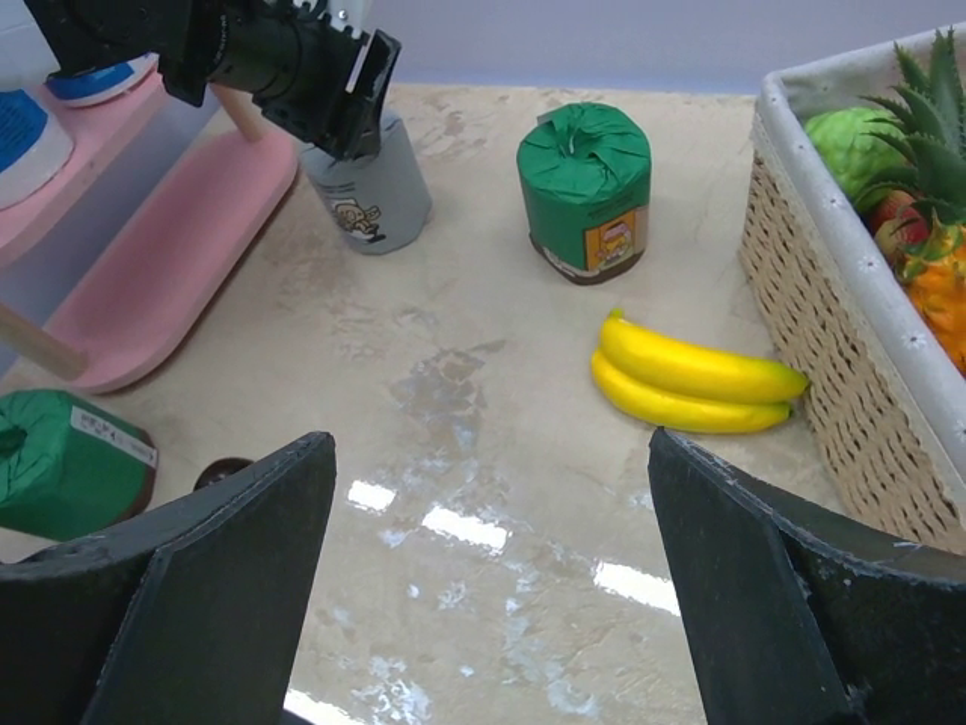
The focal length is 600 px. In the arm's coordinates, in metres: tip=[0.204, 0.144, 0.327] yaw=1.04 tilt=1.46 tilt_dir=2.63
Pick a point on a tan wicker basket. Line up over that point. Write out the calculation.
Tan wicker basket: pixel (891, 434)
Where the gripper would land: (597, 642)
Error right in the picture ~ 0.178 m
Error up in the picture ~ 0.081 m
Picture right, in the arm's axes = (cos(yaw), sin(yaw)) = (cos(1.04), sin(1.04)) = (0.506, 0.862)
Picture up, in the arm's axes = (-sin(yaw), cos(yaw)) = (-0.862, 0.506)
Move = error right * picture right + error up * picture up = 0.178 * (0.506, 0.862) + 0.081 * (-0.862, 0.506) = (0.020, 0.194) m
New position = tip + move = (0.204, 0.144) + (0.020, 0.194) = (0.224, 0.338) m
Length of the move = sqrt(0.020**2 + 0.194**2) = 0.195 m
Lined up already (within 0.02 m)? 0.195 >= 0.02, so no
